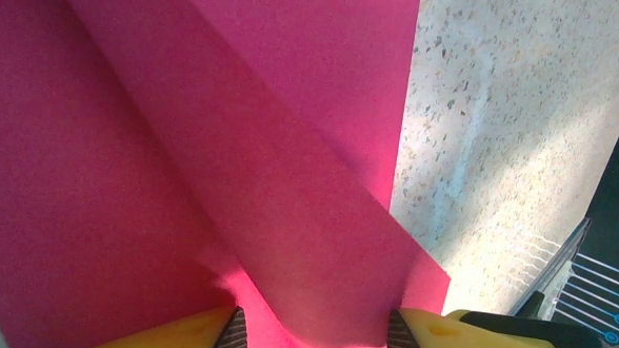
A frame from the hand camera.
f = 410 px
Gripper-to-magenta sheet at 161,146 alignment offset, please.
left: 2.5 centimetres / up: 4.7 centimetres
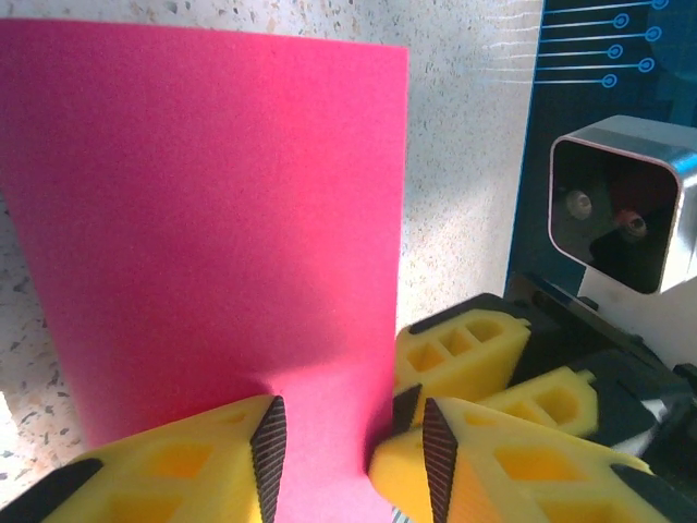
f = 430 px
Gripper-to-paper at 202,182 alignment offset, please.
left: 2.8 centimetres / up: 5.0 centimetres
